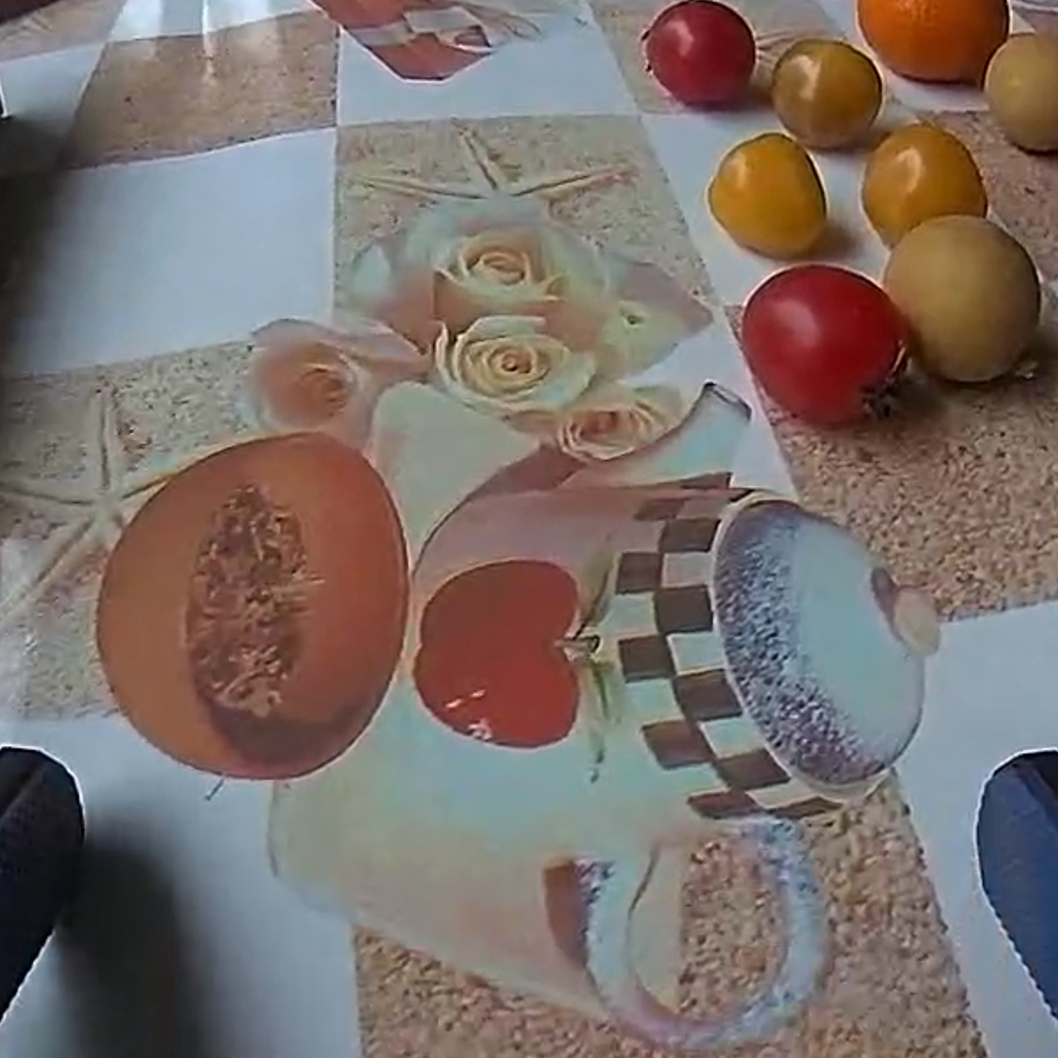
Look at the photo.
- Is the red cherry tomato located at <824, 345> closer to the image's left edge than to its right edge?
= no
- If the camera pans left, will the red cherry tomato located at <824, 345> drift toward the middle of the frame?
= no
